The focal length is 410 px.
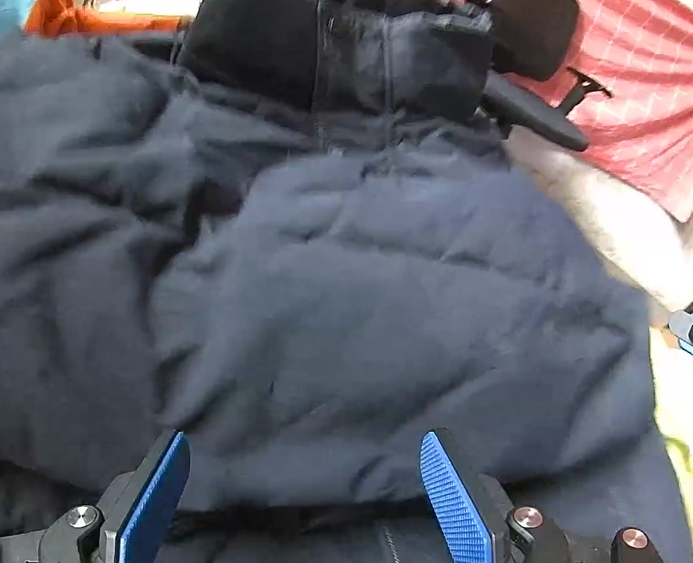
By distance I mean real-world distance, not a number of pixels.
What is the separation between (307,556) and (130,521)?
114 millimetres

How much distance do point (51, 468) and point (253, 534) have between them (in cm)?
8.8

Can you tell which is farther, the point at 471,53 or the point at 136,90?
the point at 471,53

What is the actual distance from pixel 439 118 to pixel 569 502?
29.0 cm

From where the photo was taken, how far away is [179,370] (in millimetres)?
138

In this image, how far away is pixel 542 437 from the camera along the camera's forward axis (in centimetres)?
17.1

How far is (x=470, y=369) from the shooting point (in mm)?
166

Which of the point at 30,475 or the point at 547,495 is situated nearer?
the point at 30,475

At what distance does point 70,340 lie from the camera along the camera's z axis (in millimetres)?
117

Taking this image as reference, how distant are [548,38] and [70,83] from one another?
1593 millimetres

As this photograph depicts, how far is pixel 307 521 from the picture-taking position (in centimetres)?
15.5

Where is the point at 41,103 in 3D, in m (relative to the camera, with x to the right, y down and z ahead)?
(-0.145, -0.094, 0.144)

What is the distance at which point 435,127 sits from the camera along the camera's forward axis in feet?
0.990

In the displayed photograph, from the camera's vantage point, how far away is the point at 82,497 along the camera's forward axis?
11.7 centimetres

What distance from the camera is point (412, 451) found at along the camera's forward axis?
0.149 m

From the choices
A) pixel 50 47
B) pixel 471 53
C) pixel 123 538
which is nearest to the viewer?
pixel 123 538

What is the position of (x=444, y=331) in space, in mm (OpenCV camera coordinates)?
(42, 21, 171)

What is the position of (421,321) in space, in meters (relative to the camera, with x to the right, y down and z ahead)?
(0.032, 0.016, 0.171)

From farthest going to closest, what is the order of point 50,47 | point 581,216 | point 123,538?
point 581,216 → point 50,47 → point 123,538

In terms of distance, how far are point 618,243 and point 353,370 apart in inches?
87.35

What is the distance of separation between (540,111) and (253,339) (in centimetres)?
130.3

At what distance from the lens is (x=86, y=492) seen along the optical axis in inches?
4.54

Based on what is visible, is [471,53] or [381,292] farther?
[471,53]
